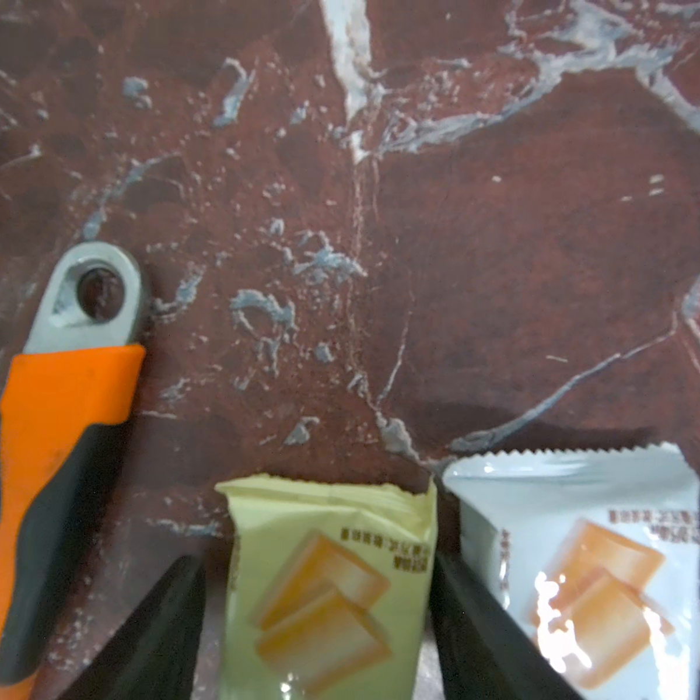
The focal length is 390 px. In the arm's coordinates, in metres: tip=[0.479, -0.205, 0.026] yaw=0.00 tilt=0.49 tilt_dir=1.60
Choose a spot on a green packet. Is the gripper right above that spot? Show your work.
Green packet: pixel (331, 567)
Spot straight below the gripper: (316, 570)
Offset right in the picture ~ 0.004 m
Offset up in the picture ~ 0.005 m
Picture right, in the arm's axes = (cos(yaw), sin(yaw)) = (cos(0.00), sin(0.00)) = (1.000, 0.000)
Picture up, in the arm's axes = (-sin(yaw), cos(yaw)) = (0.000, 1.000)
Move = offset right * picture right + offset up * picture up = 0.004 * (1.000, 0.000) + 0.005 * (0.000, 1.000) = (0.004, 0.005) m
New position = tip + move = (0.479, -0.205) + (0.004, 0.005) = (0.483, -0.200) m
Length of the move = sqrt(0.004**2 + 0.005**2) = 0.006 m
Lined up (within 0.02 m)? 0.006 < 0.02, so yes
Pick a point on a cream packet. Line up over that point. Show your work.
Cream packet: pixel (580, 526)
Spot straight below the gripper: (316, 570)
Offset right in the picture ~ 0.056 m
Offset up in the picture ~ 0.014 m
Picture right, in the arm's axes = (cos(yaw), sin(yaw)) = (cos(0.00), sin(0.00)) = (1.000, 0.000)
Picture up, in the arm's axes = (-sin(yaw), cos(yaw)) = (0.000, 1.000)
Move = offset right * picture right + offset up * picture up = 0.056 * (1.000, 0.000) + 0.014 * (0.000, 1.000) = (0.056, 0.014) m
New position = tip + move = (0.479, -0.205) + (0.056, 0.014) = (0.535, -0.191) m
Length of the move = sqrt(0.056**2 + 0.014**2) = 0.058 m
Lined up before moving (within 0.02 m)? 0.058 >= 0.02, so no
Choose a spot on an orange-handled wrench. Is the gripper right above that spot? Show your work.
Orange-handled wrench: pixel (55, 448)
Spot straight below the gripper: (316, 570)
Offset right in the picture ~ -0.059 m
Offset up in the picture ~ 0.029 m
Picture right, in the arm's axes = (cos(yaw), sin(yaw)) = (cos(0.00), sin(0.00)) = (1.000, 0.000)
Picture up, in the arm's axes = (-sin(yaw), cos(yaw)) = (0.000, 1.000)
Move = offset right * picture right + offset up * picture up = -0.059 * (1.000, 0.000) + 0.029 * (0.000, 1.000) = (-0.059, 0.029) m
New position = tip + move = (0.479, -0.205) + (-0.059, 0.029) = (0.420, -0.176) m
Length of the move = sqrt((-0.059)**2 + 0.029**2) = 0.066 m
Lined up (within 0.02 m)? 0.066 >= 0.02, so no
